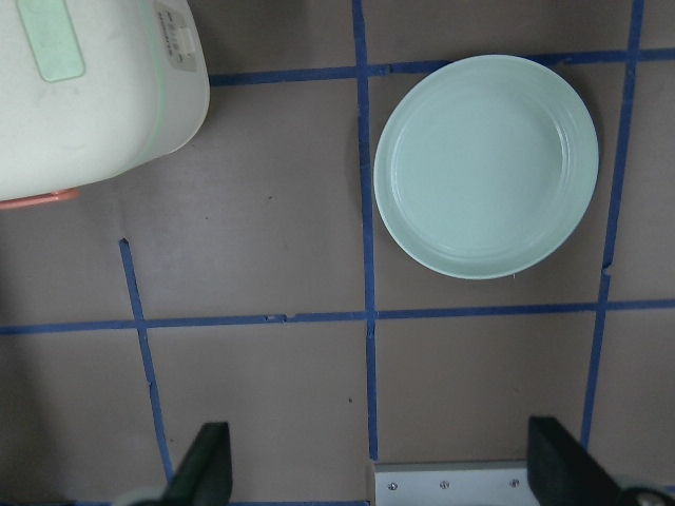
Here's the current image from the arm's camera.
**Question:** how far apart the spot at pixel <307, 22> and the spot at pixel <274, 456>
(in mm) No need to be exact. Answer in a sentence.
**Answer:** A string stretched from the spot at pixel <307, 22> to the spot at pixel <274, 456> would measure 466 millimeters.

**Question:** Please tell me the depth of the spot at pixel <307, 22> as seen from the camera. (in mm) No need to be exact. Answer in a sentence.
**Answer:** Relative to the camera, the spot at pixel <307, 22> sits at a depth of 427 millimeters.

**Question:** I'd like the distance from the camera to the spot at pixel <209, 175>. (in mm) No need to be exact. Answer in a sentence.
**Answer:** From the lens, the spot at pixel <209, 175> is about 471 millimeters away.

**Question:** Distance between the spot at pixel <563, 484> and the spot at pixel <209, 175> please
(in mm) No need to be exact. Answer in a sentence.
**Answer:** The distance from the spot at pixel <563, 484> to the spot at pixel <209, 175> is 414 millimeters.

**Question:** Which one is more in the foreground, the spot at pixel <563, 484> or the spot at pixel <522, 83>? Answer in a sentence.
**Answer:** Of the spot at pixel <563, 484> and the spot at pixel <522, 83>, the lower depth value goes to the spot at pixel <563, 484>.

**Question:** Say the depth of the spot at pixel <274, 456>. (in mm) No need to be exact. Answer in a sentence.
**Answer:** From the lens, the spot at pixel <274, 456> is about 574 millimeters away.

